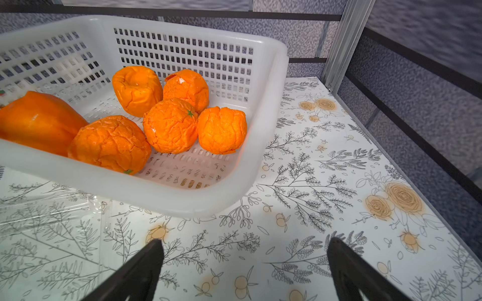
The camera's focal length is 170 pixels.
Relative to the hand, does the basket at pixel (62, 59) fall on the left or right?
Answer: left
depth from camera for the basket at pixel (62, 59)
Give it in centimetres.
Answer: 25.9 centimeters
Where does the basket at pixel (62, 59) lie vertically with respect to the gripper's line of approach, according to the wrist camera (centimetres)?
Answer: up by 9.1 centimeters
